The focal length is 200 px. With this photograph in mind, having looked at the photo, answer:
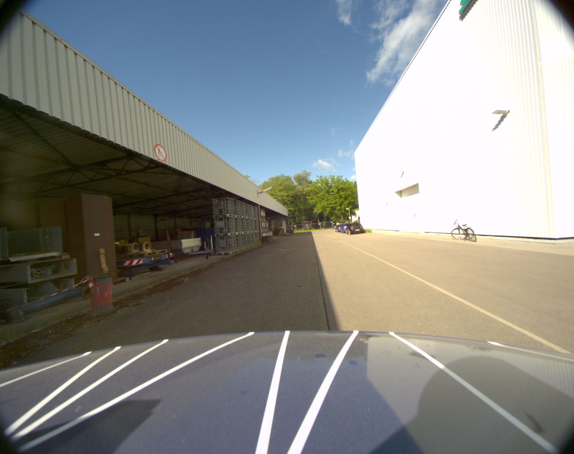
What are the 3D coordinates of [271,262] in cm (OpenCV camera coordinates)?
(-77, 171, 989)

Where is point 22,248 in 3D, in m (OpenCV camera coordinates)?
(-6.45, 0.53, 4.98)

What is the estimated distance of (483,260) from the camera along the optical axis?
22.3ft

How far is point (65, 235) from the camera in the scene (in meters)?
5.45

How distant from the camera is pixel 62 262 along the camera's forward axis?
4.94m

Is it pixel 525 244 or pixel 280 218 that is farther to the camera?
pixel 280 218

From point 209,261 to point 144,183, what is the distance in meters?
7.32

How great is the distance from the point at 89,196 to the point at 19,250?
11877 mm

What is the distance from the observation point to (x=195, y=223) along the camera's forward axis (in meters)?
34.3

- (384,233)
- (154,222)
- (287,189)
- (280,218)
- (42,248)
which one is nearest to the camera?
(42,248)

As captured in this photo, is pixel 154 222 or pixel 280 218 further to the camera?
pixel 280 218

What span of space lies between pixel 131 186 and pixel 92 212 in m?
9.50

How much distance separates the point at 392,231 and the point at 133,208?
1077 inches

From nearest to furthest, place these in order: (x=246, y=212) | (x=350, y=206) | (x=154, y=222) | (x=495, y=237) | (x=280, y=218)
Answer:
1. (x=495, y=237)
2. (x=246, y=212)
3. (x=154, y=222)
4. (x=280, y=218)
5. (x=350, y=206)

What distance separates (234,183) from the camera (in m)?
13.5

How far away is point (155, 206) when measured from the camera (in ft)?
56.6

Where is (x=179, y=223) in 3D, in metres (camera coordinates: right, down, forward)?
(-15.86, -0.51, 30.12)

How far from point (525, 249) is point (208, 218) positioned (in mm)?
39231

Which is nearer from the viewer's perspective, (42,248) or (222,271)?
(42,248)

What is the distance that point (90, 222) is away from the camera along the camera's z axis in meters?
5.57

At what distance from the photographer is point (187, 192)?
57.0 feet

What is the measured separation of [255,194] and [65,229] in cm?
1384

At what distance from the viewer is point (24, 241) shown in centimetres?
487
